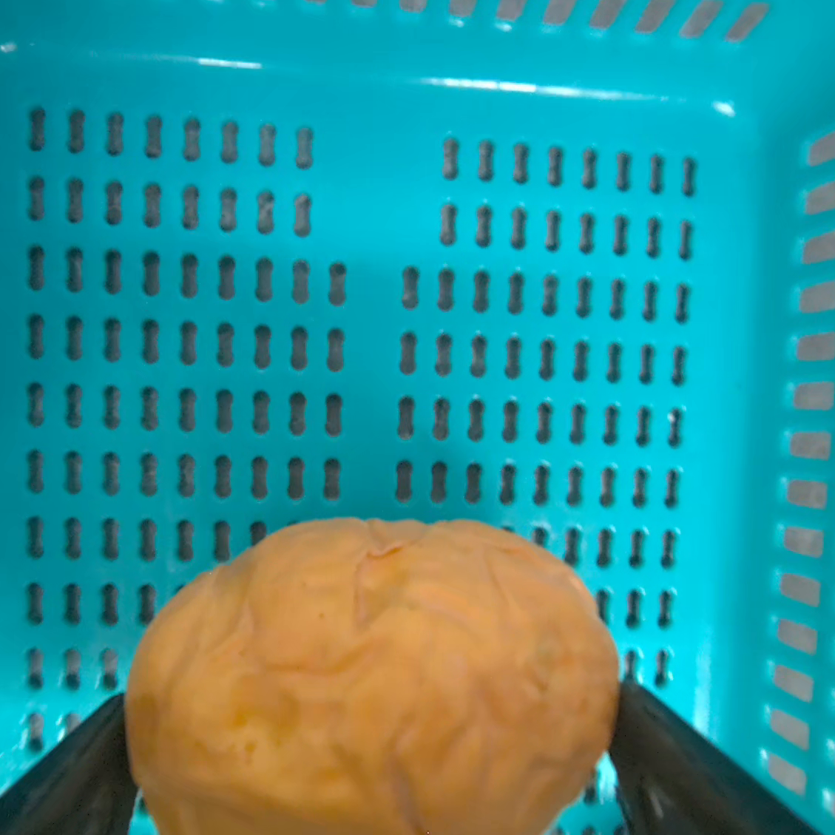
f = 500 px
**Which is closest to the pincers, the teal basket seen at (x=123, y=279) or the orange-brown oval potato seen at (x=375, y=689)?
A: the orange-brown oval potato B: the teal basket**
A

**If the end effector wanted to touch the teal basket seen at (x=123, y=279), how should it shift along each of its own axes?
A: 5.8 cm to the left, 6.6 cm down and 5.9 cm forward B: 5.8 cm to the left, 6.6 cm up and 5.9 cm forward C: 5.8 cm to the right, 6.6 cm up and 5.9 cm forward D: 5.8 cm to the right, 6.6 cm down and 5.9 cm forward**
B

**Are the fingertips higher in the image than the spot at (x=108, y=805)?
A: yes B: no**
A

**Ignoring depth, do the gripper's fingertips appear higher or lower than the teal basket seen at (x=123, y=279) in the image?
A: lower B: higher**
A

